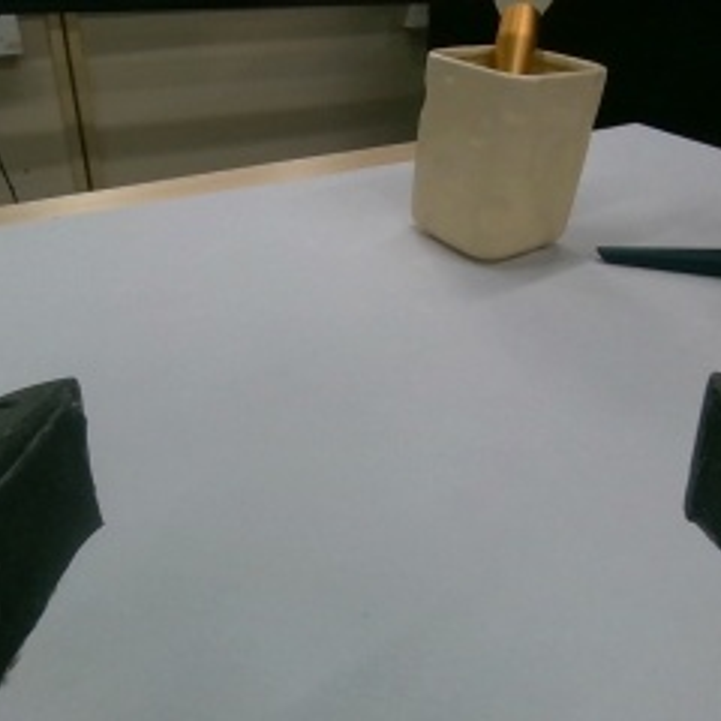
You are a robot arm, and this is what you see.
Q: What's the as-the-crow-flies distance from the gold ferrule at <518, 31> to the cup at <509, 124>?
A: about 0.079 metres
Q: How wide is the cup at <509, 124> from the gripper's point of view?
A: about 0.094 metres
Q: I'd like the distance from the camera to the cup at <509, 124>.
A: about 0.343 metres
